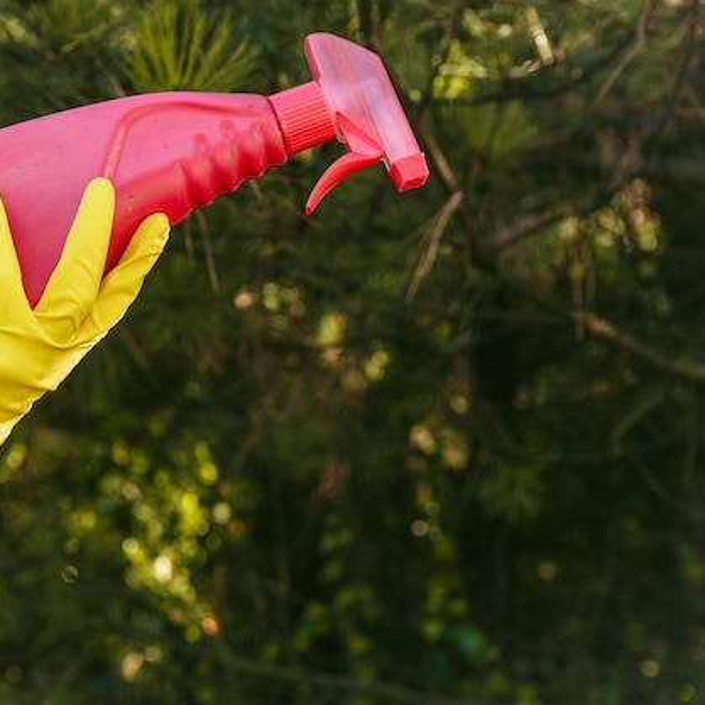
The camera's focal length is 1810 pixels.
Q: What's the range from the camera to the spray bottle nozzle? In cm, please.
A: approximately 86.3 centimeters
